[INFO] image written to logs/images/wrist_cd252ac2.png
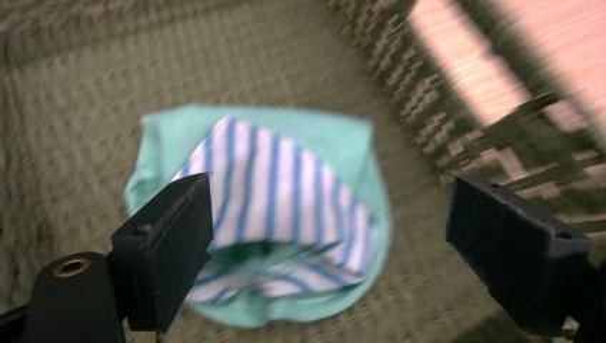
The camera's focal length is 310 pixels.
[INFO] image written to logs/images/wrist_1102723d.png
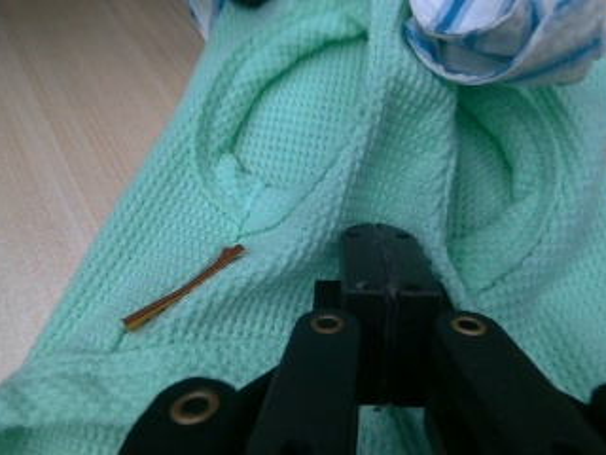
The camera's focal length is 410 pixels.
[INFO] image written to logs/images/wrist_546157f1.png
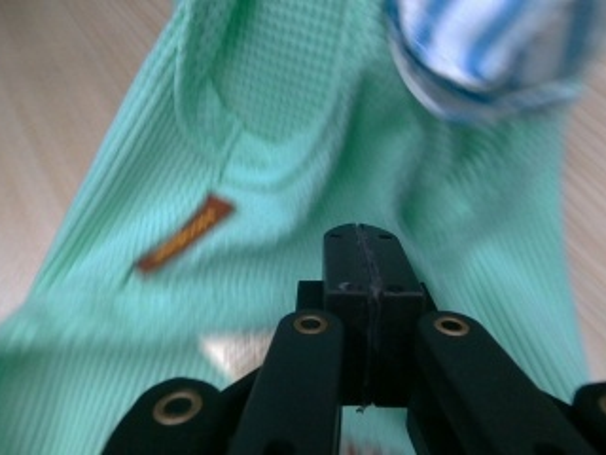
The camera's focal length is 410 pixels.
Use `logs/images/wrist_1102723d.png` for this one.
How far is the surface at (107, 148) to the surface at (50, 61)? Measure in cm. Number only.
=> 5.1
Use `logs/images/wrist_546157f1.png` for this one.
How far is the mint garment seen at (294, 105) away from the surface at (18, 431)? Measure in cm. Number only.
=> 11.0
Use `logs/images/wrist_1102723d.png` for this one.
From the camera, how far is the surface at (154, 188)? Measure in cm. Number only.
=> 10.7
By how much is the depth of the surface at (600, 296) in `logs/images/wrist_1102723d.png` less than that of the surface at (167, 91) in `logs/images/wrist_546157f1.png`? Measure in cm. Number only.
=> 4.2
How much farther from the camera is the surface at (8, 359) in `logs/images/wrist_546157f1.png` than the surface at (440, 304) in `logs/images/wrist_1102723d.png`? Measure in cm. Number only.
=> 3.4
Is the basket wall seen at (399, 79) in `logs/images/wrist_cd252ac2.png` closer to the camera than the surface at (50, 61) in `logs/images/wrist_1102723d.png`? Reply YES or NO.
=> NO
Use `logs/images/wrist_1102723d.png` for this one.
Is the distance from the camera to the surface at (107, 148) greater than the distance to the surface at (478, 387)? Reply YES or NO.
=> YES
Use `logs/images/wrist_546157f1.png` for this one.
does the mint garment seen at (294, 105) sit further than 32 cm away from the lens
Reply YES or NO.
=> NO
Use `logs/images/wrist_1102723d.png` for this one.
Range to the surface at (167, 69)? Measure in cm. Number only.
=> 15.3
